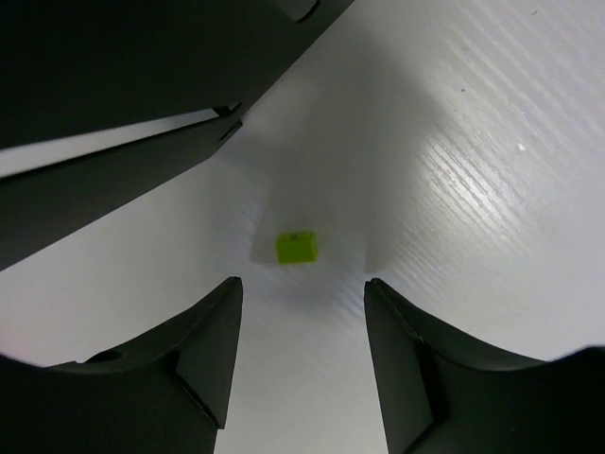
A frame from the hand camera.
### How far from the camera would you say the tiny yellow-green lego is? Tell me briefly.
Seen from the camera, the tiny yellow-green lego lies at a depth of 0.16m.

